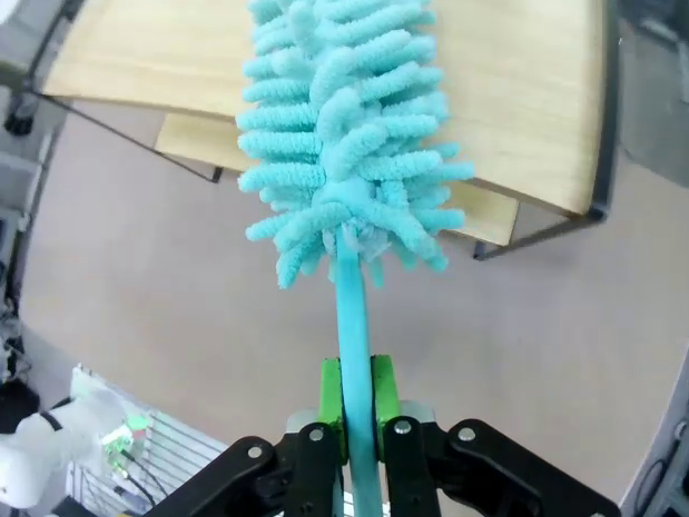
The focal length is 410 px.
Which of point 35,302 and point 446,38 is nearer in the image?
point 446,38

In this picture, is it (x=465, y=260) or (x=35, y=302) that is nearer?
(x=465, y=260)

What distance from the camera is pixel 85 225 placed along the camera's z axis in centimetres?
63.7

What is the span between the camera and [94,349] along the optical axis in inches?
25.13

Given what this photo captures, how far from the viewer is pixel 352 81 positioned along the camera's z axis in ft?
0.391

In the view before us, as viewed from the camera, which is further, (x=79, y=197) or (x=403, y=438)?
(x=79, y=197)

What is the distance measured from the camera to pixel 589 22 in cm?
15.6

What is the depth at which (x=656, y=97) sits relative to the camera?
43.3 centimetres

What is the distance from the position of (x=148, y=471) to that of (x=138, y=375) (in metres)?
0.242

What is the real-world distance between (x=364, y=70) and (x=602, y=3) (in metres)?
0.153

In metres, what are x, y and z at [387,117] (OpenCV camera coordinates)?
(0.013, -0.044, 0.120)

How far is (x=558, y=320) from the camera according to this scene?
479 millimetres

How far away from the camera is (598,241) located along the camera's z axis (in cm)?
46.4

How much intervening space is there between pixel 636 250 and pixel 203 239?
649 millimetres

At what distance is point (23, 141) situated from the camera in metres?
1.693

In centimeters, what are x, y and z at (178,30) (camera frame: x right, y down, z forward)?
(-10.5, -14.7, 21.6)

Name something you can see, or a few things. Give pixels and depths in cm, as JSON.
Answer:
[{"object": "duster", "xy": [343, 135], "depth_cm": 11.8}]

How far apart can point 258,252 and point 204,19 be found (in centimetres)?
41.8
